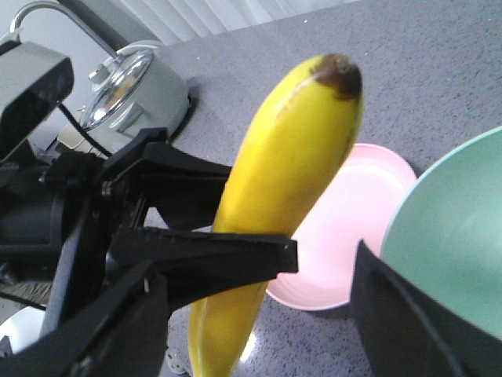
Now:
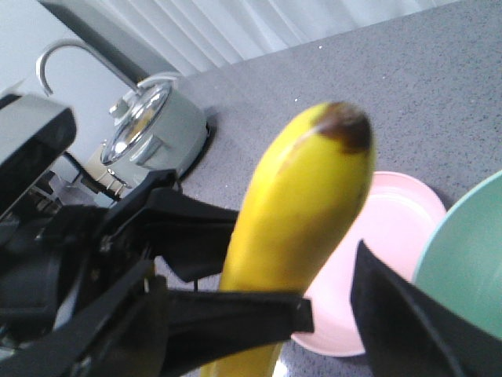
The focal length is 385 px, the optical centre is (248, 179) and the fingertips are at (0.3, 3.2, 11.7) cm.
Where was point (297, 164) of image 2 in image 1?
[295, 109]
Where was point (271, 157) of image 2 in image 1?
[270, 105]
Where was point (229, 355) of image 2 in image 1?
[223, 289]
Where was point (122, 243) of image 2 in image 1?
[122, 189]
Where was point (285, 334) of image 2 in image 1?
[272, 274]
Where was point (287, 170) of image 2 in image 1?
[285, 114]
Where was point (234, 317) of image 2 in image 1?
[229, 255]
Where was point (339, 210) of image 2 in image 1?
[330, 153]
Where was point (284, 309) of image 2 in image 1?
[273, 249]
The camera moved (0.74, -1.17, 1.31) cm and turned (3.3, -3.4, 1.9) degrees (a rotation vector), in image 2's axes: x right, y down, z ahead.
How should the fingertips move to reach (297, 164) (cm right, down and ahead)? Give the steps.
In image 1: (295, 109)
Lens distortion: small
Corrected for the turn = (295, 109) rotated by (-3.3, 3.4, -1.9) degrees = (316, 129)
Shift in y = 129 - 164 = -35 px
Pixels from centre = 129 - 179 = -50 px
Depth = (focal length · move down - pixels from centre · move ahead) / shift = (385 · (-1.17) - (-50) · 1.31) / (-35) = (-450.45 - (-65.5)) / (-35) = -384.95 / (-35) = 11.0 cm
Right of the camera = (x - centre x) · depth / focal length = (297 - 248) · 11.0 / 385 = 1.4 cm
Down from the camera = (y - centre y) · depth / focal length = (164 - 179) · 11.0 / 385 = -0.4 cm
From the fingertips = (right, down, depth) - fingertips = (1.4, -0.4, 11.0) - (0.3, 3.2, 11.7) = (1.1, -3.6, -0.7) cm
Between the fingers? no
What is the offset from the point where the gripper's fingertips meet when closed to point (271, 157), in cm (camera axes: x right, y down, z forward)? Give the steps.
In image 1: (270, 105)
Lens distortion: small
Corrected for the turn = (270, 105) rotated by (-3.3, 3.4, -1.9) degrees = (291, 126)
Shift in y = 126 - 157 = -31 px
Pixels from centre = 126 - 179 = -53 px
Depth = (focal length · move down - pixels from centre · move ahead) / shift = (385 · (-1.17) - (-53) · 1.31) / (-31) = (-450.45 - (-69.43)) / (-31) = -381.02 / (-31) = 12.3 cm
Right of the camera = (x - centre x) · depth / focal length = (271 - 248) · 12.3 / 385 = 0.7 cm
Down from the camera = (y - centre y) · depth / focal length = (157 - 179) · 12.3 / 385 = -0.7 cm
From the fingertips = (right, down, depth) - fingertips = (0.7, -0.7, 12.3) - (0.3, 3.2, 11.7) = (0.4, -3.9, 0.6) cm
Between the fingers? no
